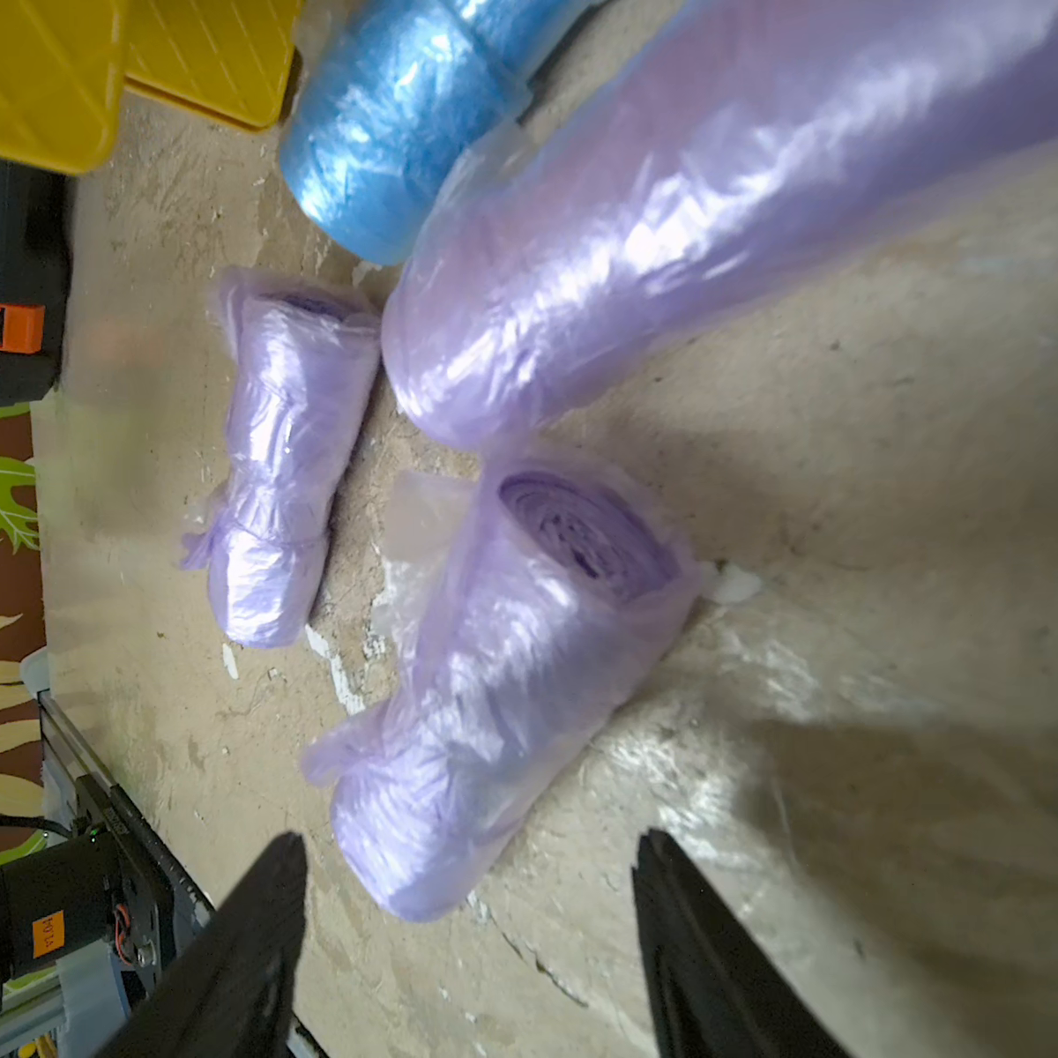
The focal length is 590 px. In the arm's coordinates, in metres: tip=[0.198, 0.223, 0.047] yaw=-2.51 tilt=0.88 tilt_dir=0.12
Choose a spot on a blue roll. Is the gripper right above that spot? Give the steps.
Blue roll: at (426, 71)
Spot straight below the gripper: (613, 779)
Error right in the image ≈ -0.022 m
Error up in the image ≈ 0.125 m
Image right, in the arm's axes = (cos(yaw), sin(yaw)) = (cos(-2.51), sin(-2.51)) = (-0.807, -0.590)
Image up, in the arm's axes = (-sin(yaw), cos(yaw)) = (0.590, -0.807)
Move = error right * image right + error up * image up = -0.022 * (-0.807, -0.590) + 0.125 * (0.590, -0.807) = (0.092, -0.088) m
New position = tip + move = (0.198, 0.223) + (0.092, -0.088) = (0.290, 0.135) m
Length of the move = sqrt(0.092^2 + (-0.088)^2) = 0.127 m
Lined up (within 0.02 m)? 0.127 >= 0.02, so no
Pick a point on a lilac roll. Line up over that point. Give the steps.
Lilac roll: at (567, 585)
Spot straight below the gripper: (613, 779)
Error right in the image ≈ 0.011 m (measured parallel to the ground, though from here the point appears left of the landing spot)
Error up in the image ≈ 0.043 m
Image right, in the arm's axes = (cos(yaw), sin(yaw)) = (cos(-2.51), sin(-2.51)) = (-0.807, -0.590)
Image up, in the arm's axes = (-sin(yaw), cos(yaw)) = (0.590, -0.807)
Move = error right * image right + error up * image up = 0.011 * (-0.807, -0.590) + 0.043 * (0.590, -0.807) = (0.016, -0.041) m
New position = tip + move = (0.198, 0.223) + (0.016, -0.041) = (0.214, 0.182) m
Length of the move = sqrt(0.016^2 + (-0.041)^2) = 0.044 m
Lined up to begin with (within 0.02 m)? 0.044 >= 0.02, so no
